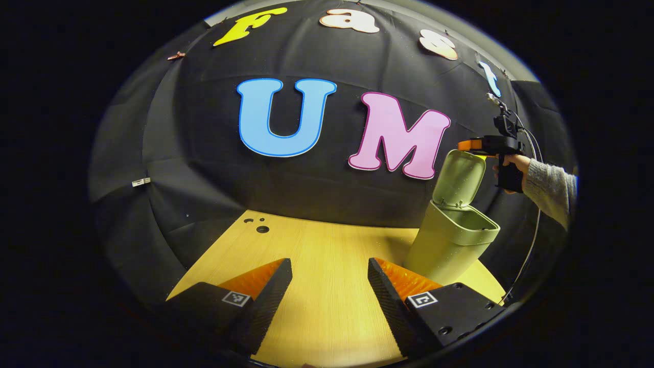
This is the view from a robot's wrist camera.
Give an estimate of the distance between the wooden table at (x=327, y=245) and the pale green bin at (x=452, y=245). Looks like 44.1cm.
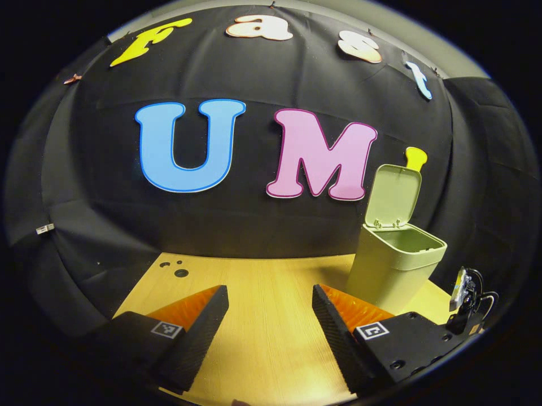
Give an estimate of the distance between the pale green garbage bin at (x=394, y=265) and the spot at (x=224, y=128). Looks like 55.8cm.
